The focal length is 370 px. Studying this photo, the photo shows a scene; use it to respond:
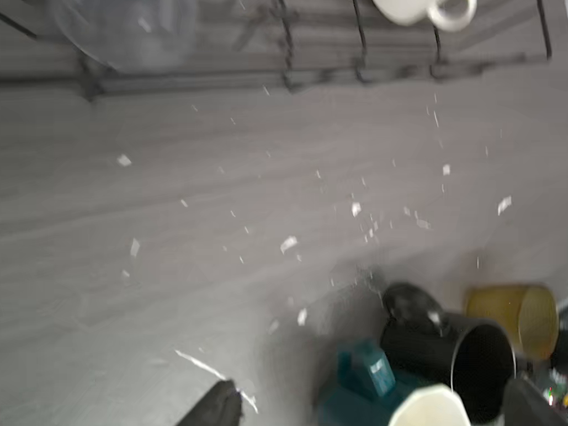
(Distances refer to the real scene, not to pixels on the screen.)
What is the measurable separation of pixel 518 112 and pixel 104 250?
51.4 centimetres

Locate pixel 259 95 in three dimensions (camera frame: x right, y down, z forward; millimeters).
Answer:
(-17, -93, 318)

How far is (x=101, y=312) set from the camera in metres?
0.271

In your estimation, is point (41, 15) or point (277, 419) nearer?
point (41, 15)

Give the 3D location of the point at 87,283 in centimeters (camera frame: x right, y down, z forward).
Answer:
(-11.9, 4.1, 26.9)

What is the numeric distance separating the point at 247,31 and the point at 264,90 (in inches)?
1.87

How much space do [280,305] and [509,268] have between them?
0.315 metres

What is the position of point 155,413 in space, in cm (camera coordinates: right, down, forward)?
(-8.1, 12.6, 28.0)

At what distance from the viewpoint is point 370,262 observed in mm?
354

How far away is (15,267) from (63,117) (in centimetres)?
8.8

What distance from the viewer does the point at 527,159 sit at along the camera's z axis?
467mm

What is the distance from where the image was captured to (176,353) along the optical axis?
28.7cm

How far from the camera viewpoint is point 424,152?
1.293 feet

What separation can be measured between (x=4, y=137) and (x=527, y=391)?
29.1 centimetres

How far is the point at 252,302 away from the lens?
309 mm

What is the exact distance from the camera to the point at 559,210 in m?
0.485

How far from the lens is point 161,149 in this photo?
0.289m

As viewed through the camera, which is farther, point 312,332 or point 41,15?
point 312,332

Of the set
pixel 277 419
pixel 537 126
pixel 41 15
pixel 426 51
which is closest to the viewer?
pixel 41 15

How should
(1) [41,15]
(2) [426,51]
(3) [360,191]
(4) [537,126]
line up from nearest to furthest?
(1) [41,15]
(3) [360,191]
(2) [426,51]
(4) [537,126]

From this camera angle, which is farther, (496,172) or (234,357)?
(496,172)

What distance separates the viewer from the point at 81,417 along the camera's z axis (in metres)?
0.266
